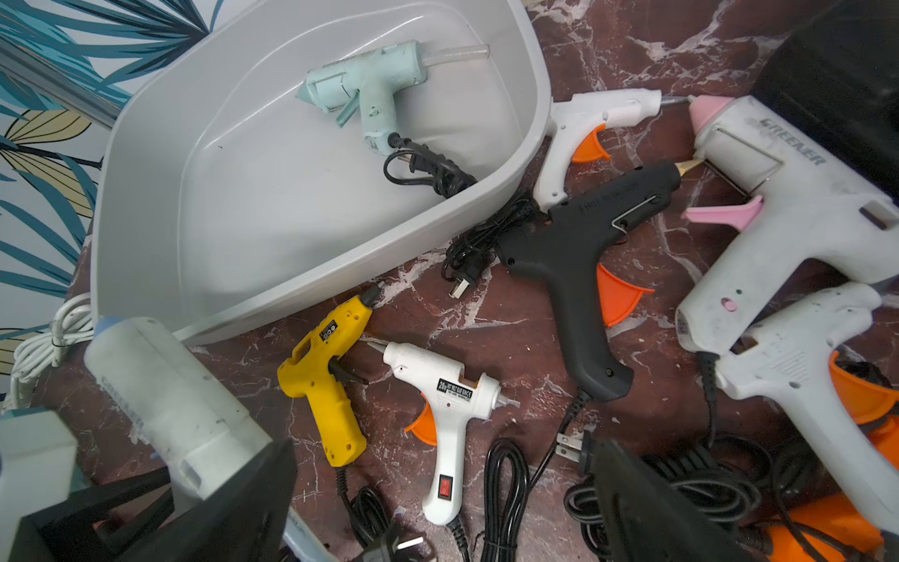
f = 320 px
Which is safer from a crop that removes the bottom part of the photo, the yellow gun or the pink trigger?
the pink trigger
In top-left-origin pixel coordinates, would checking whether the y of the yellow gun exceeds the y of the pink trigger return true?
yes
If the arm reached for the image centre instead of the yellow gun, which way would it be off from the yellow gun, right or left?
right
